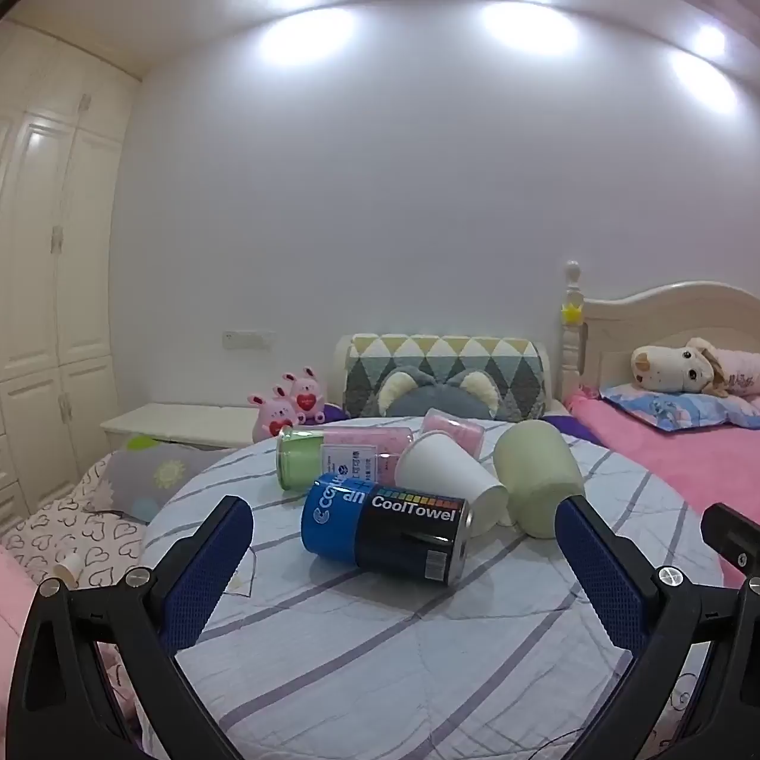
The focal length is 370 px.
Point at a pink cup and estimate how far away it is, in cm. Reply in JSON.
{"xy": [467, 434], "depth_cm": 40.1}
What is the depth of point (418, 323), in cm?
134.7
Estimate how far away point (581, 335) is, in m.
1.259
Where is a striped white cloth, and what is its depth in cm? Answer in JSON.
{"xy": [335, 671], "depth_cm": 15.1}
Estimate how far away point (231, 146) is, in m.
1.234
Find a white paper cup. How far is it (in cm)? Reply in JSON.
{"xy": [434, 464], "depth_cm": 30.9}
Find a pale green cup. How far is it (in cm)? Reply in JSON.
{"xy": [536, 467], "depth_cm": 28.6}
